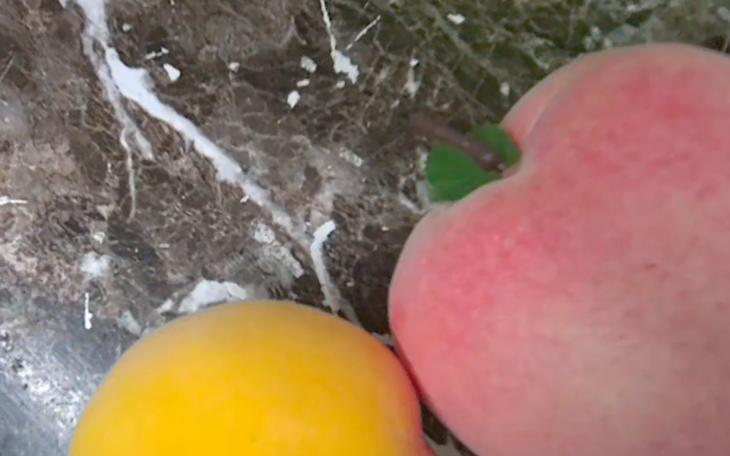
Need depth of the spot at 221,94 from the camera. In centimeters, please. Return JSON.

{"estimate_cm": 17.4}

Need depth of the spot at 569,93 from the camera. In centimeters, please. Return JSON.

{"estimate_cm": 11.2}

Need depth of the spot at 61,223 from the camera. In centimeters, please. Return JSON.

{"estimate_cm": 16.5}

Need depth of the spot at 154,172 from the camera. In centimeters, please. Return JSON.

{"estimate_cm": 16.9}

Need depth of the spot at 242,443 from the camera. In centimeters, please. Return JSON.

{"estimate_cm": 9.0}

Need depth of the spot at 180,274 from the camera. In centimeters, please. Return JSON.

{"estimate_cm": 16.4}

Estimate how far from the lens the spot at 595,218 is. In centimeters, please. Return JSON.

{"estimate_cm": 9.7}

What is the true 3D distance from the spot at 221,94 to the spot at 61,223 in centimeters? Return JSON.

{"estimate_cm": 6.1}

